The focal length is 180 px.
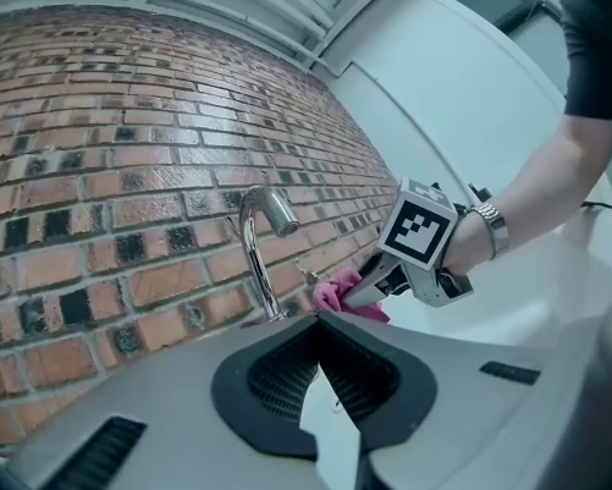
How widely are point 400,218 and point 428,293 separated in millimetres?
112

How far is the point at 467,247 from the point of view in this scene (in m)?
0.167

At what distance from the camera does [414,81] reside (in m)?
0.950

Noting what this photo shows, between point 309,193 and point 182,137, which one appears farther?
point 309,193

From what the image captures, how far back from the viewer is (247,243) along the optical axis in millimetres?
249

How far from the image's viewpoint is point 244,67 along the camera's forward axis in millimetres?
616

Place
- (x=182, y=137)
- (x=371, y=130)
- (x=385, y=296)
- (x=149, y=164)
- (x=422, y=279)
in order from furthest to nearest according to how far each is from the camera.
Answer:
(x=371, y=130) > (x=182, y=137) > (x=149, y=164) > (x=385, y=296) > (x=422, y=279)

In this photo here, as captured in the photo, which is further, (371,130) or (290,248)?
(371,130)

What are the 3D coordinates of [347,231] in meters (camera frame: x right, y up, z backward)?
(0.132, 0.042, -0.574)

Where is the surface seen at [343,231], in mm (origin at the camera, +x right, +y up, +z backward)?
(117, 41, -560)

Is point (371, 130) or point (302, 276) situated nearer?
point (302, 276)

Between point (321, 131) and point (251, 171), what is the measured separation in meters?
0.572

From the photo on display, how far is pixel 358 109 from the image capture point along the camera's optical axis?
4.359ft

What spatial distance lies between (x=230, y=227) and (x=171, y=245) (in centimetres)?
10.9

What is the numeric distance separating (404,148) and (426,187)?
1.351m

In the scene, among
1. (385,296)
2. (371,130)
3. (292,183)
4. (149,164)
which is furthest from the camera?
(371,130)

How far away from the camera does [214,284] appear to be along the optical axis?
0.281 meters

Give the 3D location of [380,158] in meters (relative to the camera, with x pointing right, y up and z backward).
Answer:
(0.594, 0.685, -1.297)

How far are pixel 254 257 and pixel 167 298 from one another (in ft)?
0.469

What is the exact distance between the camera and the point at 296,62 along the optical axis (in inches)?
48.78

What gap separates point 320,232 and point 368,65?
172.8cm

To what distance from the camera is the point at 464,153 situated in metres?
0.913

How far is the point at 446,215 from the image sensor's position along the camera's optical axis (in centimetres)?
15.1
